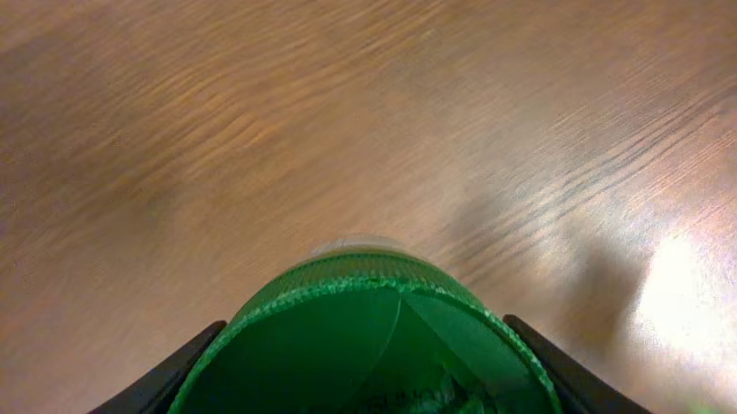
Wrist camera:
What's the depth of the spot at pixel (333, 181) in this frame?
~0.248 meters
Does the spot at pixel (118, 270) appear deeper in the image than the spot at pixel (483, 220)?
nope
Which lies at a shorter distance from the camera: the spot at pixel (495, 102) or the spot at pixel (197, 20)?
the spot at pixel (197, 20)
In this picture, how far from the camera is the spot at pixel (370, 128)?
~0.249 meters
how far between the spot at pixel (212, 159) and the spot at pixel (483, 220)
~0.189 meters
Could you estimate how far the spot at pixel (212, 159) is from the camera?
~0.230 meters
